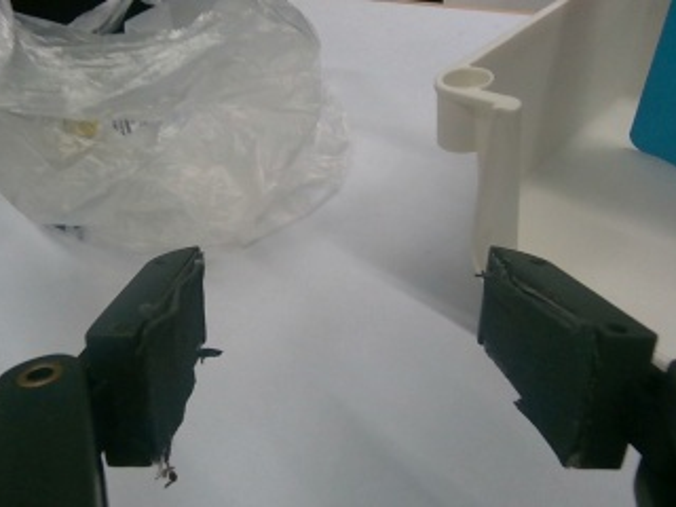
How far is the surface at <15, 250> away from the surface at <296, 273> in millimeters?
184
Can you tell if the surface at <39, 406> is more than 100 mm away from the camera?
No.
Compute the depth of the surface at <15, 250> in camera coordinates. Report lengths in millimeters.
266
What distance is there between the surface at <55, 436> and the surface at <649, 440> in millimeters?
79
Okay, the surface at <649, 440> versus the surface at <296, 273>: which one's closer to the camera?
surface at <649, 440>
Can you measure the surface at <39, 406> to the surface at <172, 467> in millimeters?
119
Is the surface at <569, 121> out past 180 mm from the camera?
Yes.
